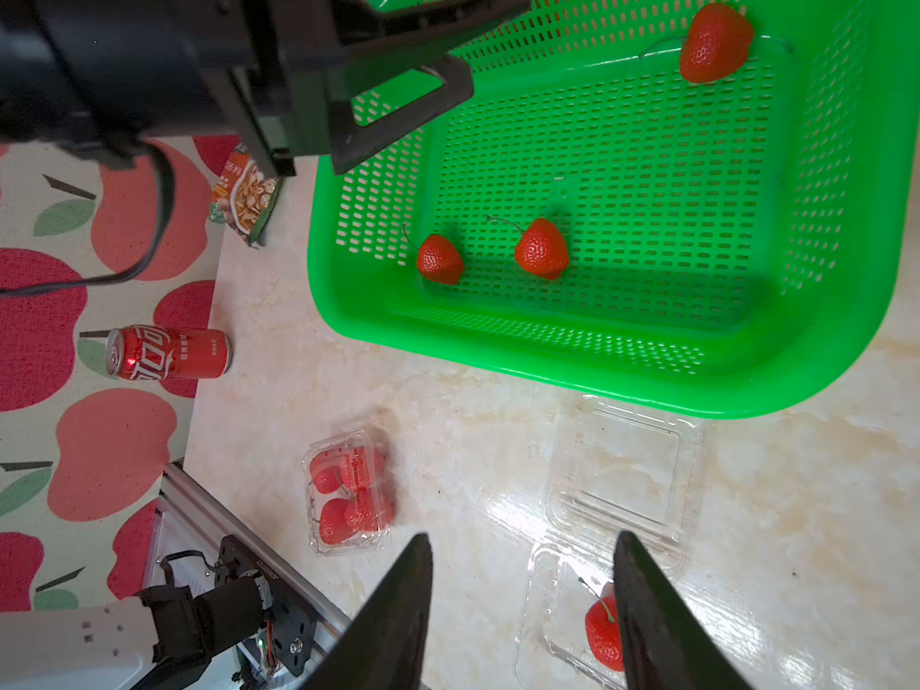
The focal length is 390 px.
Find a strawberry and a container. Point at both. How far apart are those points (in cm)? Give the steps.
Strawberry: pixel (718, 39), depth ~ 24.5 cm
Container: pixel (344, 466), depth ~ 38.3 cm
Gap in the image plane ~ 41.7 cm
Depth gap = 38.3 - 24.5 = 13.8 cm
Total distance = sqrt(gap in the image plane**2 + depth gap**2) = sqrt(41.7**2 + 13.8**2) = 43.9 cm
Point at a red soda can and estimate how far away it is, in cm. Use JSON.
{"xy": [151, 353], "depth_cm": 48.2}
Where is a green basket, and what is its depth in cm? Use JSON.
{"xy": [722, 196], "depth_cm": 26.5}
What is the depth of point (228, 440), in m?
0.55
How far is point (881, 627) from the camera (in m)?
0.22
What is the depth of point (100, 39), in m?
0.10
